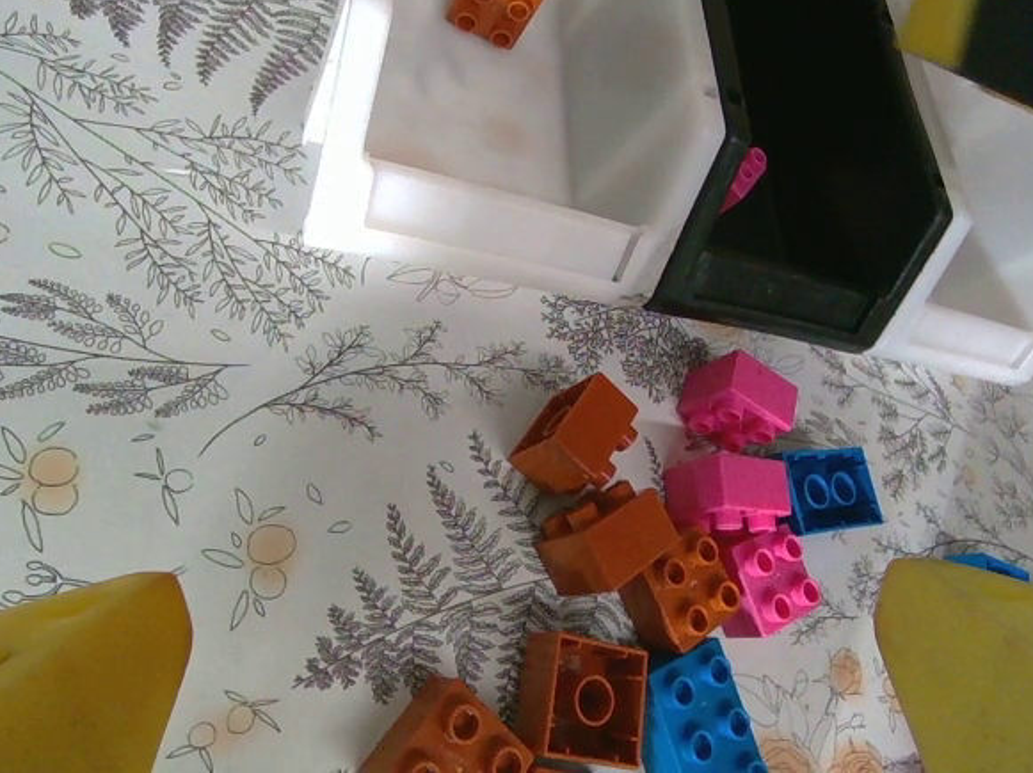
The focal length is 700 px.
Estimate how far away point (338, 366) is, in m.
0.22
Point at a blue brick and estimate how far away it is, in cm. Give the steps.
Location: (829, 480)
Opposite edges: (828, 450), (834, 530)
Size in pixels = sqrt((834 - 828)**2 + (530 - 450)**2) = 80 px
Real size ~ 3.2 cm
Distance from the camera = focal length * real size / size in pixels = 700 * 3.2 / 80 = 28.0 cm
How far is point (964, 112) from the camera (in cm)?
39.9
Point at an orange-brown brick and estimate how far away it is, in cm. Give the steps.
Location: (683, 596)
Opposite edges: (638, 635), (720, 563)
Size in pixels = sqrt((720 - 638)**2 + (635 - 563)**2) = 109 px
Real size ~ 3.7 cm
Distance from the camera = focal length * real size / size in pixels = 700 * 3.7 / 109 = 23.8 cm
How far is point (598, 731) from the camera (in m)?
0.20
